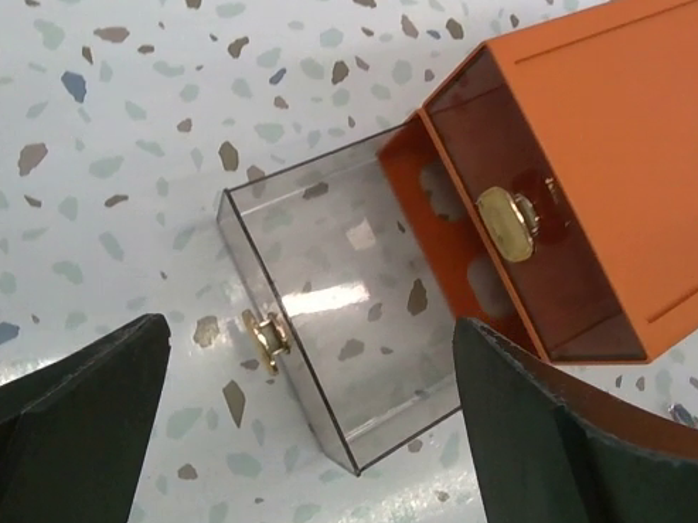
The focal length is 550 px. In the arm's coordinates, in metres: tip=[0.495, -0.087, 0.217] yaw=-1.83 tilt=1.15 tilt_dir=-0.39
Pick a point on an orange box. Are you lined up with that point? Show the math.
Orange box: pixel (609, 136)
Spot straight below the gripper: (235, 367)
Error right in the picture ~ 0.158 m
Error up in the picture ~ 0.102 m
Picture right, in the arm's axes = (cos(yaw), sin(yaw)) = (cos(-1.83), sin(-1.83)) = (-0.256, -0.967)
Picture up, in the arm's axes = (-sin(yaw), cos(yaw)) = (0.967, -0.256)
Move = error right * picture right + error up * picture up = 0.158 * (-0.256, -0.967) + 0.102 * (0.967, -0.256) = (0.058, -0.179) m
Target = tip + move = (0.495, -0.087) + (0.058, -0.179) = (0.553, -0.266) m
Distance to move = sqrt(0.058**2 + (-0.179)**2) = 0.188 m
Lined up (within 0.02 m)? 0.188 >= 0.02, so no
